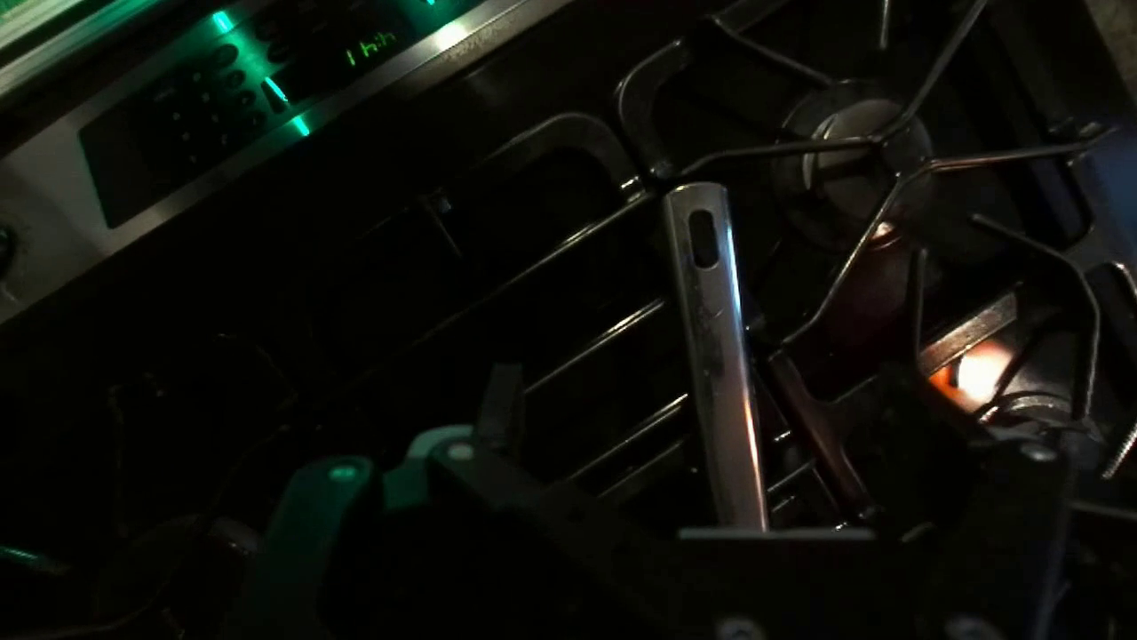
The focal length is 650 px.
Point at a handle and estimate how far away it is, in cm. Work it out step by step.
Location: (717, 356)
Edges: (689, 362), (747, 354)
Size in the image = √((747 − 689)² + (362 − 354)²) = 59 px
True size ≈ 2.4 cm
Depth = focal length × true size / size in the image = 650 × 2.4 / 59 = 26.4 cm
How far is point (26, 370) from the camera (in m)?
0.34
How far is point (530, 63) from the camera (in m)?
0.35
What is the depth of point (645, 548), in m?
0.09
